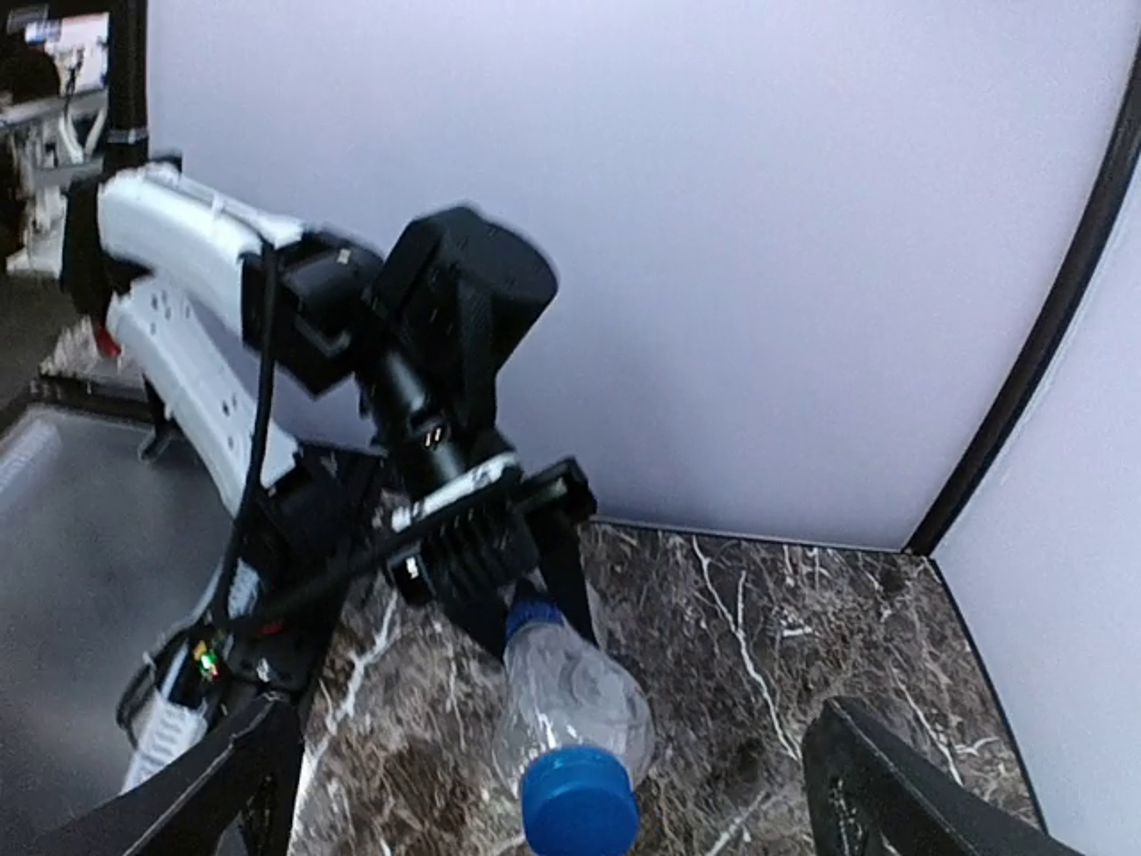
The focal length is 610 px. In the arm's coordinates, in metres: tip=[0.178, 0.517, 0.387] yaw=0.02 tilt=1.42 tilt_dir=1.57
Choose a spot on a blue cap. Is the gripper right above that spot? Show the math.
Blue cap: at (580, 806)
Going straight down, the gripper lands at: (523, 846)
Offset right in the picture ≈ 0.013 m
Offset up in the picture ≈ 0.009 m
Picture right, in the arm's axes = (cos(yaw), sin(yaw)) = (cos(0.02), sin(0.02)) = (1.000, 0.020)
Picture up, in the arm's axes = (-sin(yaw), cos(yaw)) = (-0.020, 1.000)
Move = offset right * picture right + offset up * picture up = 0.013 * (1.000, 0.020) + 0.009 * (-0.020, 1.000) = (0.013, 0.009) m
Goal = tip + move = (0.178, 0.517) + (0.013, 0.009) = (0.191, 0.526) m
Length of the move = sqrt(0.013^2 + 0.009^2) = 0.016 m
Lined up (within 0.02 m)? 0.016 < 0.02, so yes
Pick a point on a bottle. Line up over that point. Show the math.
Bottle: at (573, 749)
Going straight down, the gripper lands at: (523, 846)
Offset right in the picture ≈ 0.012 m
Offset up in the picture ≈ 0.027 m
Picture right, in the arm's axes = (cos(yaw), sin(yaw)) = (cos(0.02), sin(0.02)) = (1.000, 0.020)
Picture up, in the arm's axes = (-sin(yaw), cos(yaw)) = (-0.020, 1.000)
Move = offset right * picture right + offset up * picture up = 0.012 * (1.000, 0.020) + 0.027 * (-0.020, 1.000) = (0.011, 0.027) m
Goal = tip + move = (0.178, 0.517) + (0.011, 0.027) = (0.189, 0.544) m
Length of the move = sqrt(0.011^2 + 0.027^2) = 0.029 m
Lined up to begin with (within 0.02 m)? 0.029 >= 0.02, so no
